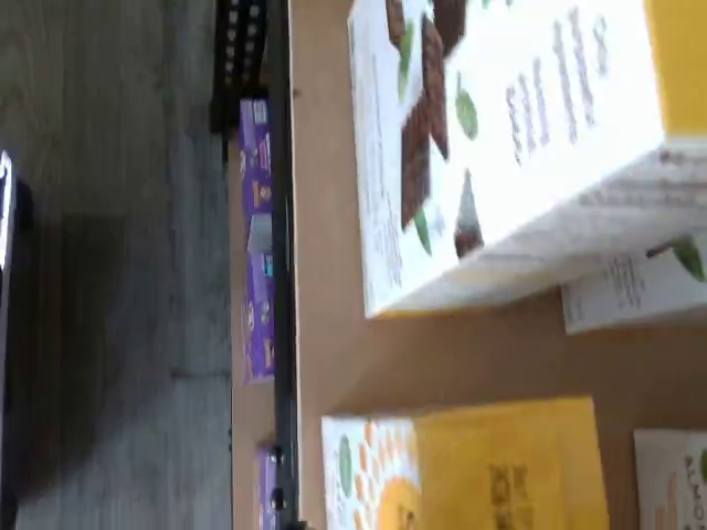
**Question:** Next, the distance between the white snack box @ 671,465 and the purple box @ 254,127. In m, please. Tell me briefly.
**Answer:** From the white snack box @ 671,465 to the purple box @ 254,127 it is 0.608 metres.

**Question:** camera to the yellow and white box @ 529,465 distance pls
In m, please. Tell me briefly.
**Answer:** From the lens, the yellow and white box @ 529,465 is about 0.147 metres away.

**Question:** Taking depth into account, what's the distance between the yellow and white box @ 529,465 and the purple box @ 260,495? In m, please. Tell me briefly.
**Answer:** From the yellow and white box @ 529,465 to the purple box @ 260,495 it is 0.660 metres.

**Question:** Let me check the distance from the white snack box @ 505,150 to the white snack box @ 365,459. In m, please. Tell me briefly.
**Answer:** From the white snack box @ 505,150 to the white snack box @ 365,459 it is 0.094 metres.

